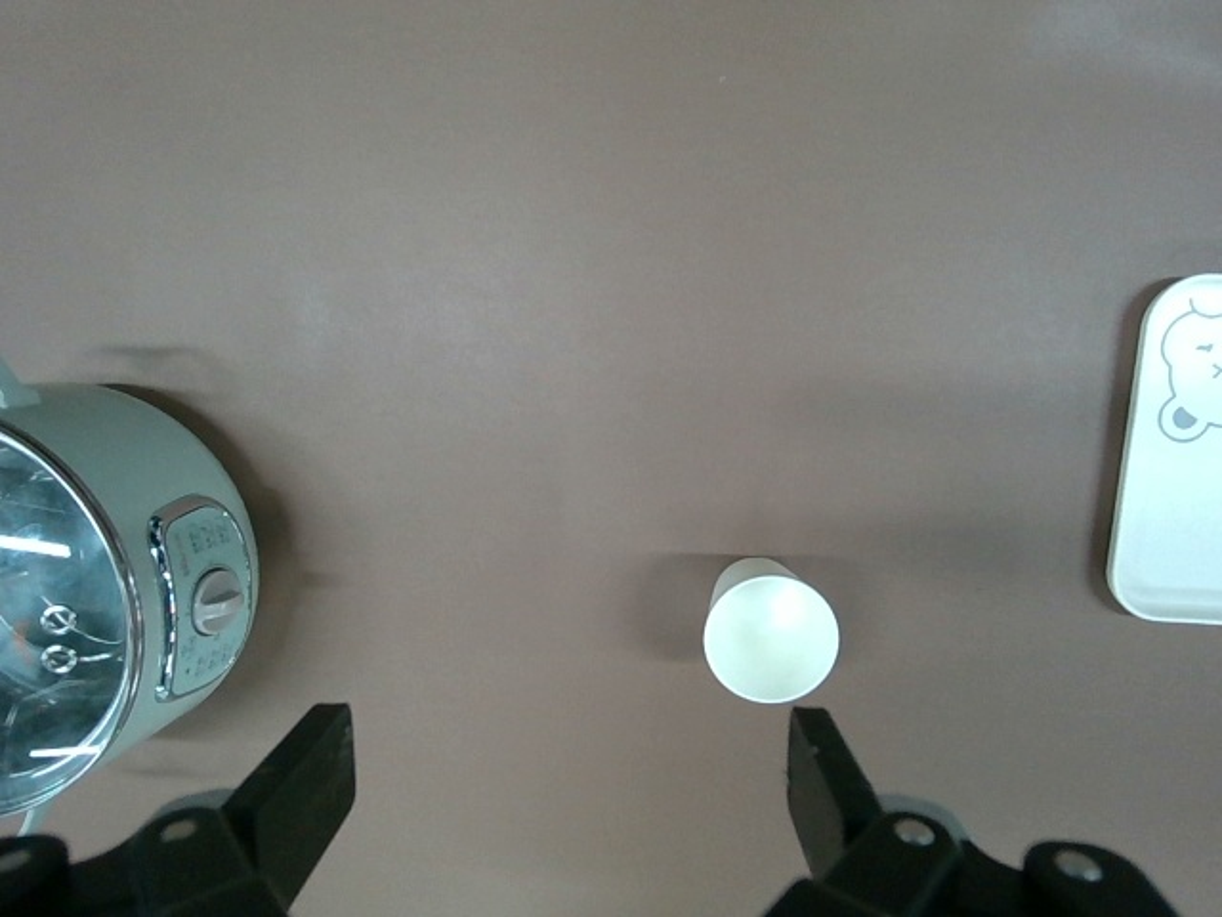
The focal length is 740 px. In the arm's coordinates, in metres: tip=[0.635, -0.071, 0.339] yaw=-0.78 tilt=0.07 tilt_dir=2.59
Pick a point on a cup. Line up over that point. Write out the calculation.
Cup: at (770, 631)
Going straight down, the gripper lands at: (639, 504)
Offset right in the picture ≈ 0.078 m
Offset up in the picture ≈ -0.061 m
Picture right, in the arm's axes = (cos(yaw), sin(yaw)) = (cos(-0.78), sin(-0.78)) = (0.711, -0.703)
Picture up, in the arm's axes = (-sin(yaw), cos(yaw)) = (0.703, 0.711)
Move = offset right × picture right + offset up × picture up = 0.078 × (0.711, -0.703) + (-0.061) × (0.703, 0.711) = (0.013, -0.098) m
Target = tip + move = (0.635, -0.071) + (0.013, -0.098) = (0.648, -0.169) m
Length of the move = √(0.013² + (-0.098)²) = 0.099 m
Lined up before the move (within 0.02 m)? 0.099 ≥ 0.02, so no
